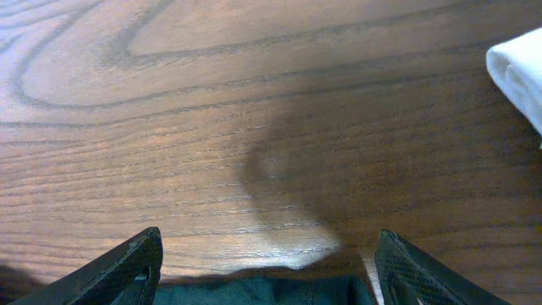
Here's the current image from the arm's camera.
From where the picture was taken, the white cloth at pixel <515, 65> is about 9 centimetres away.
